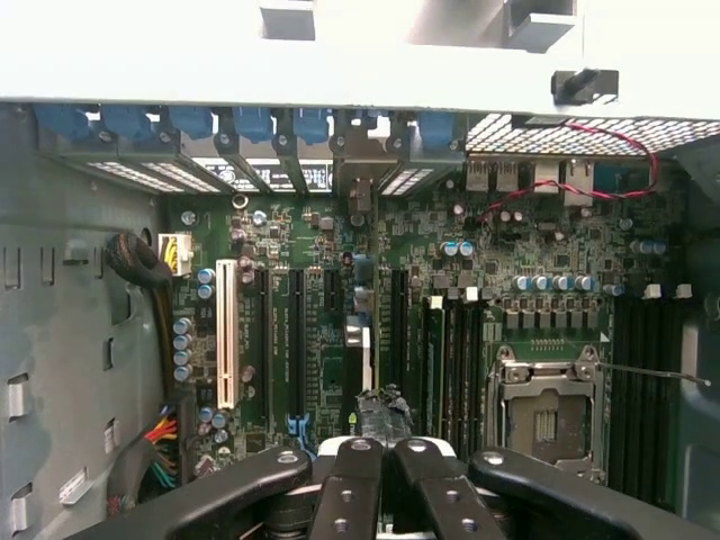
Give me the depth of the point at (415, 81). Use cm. 11.7 centimeters.
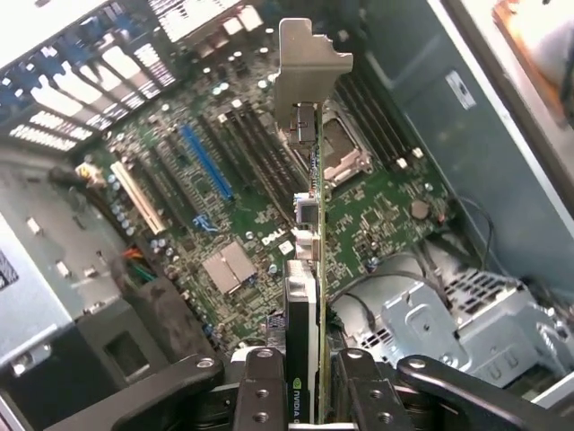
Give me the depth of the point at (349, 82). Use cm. 38.4 centimeters.
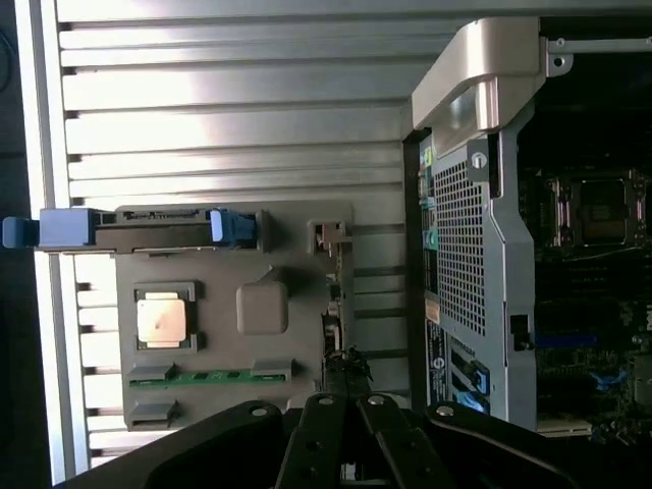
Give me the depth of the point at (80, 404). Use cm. 37.6 centimeters.
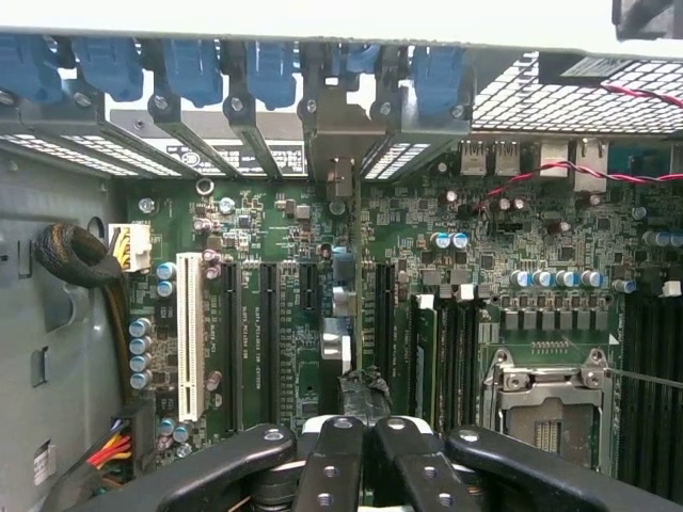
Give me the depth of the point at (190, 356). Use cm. 21.3 centimeters.
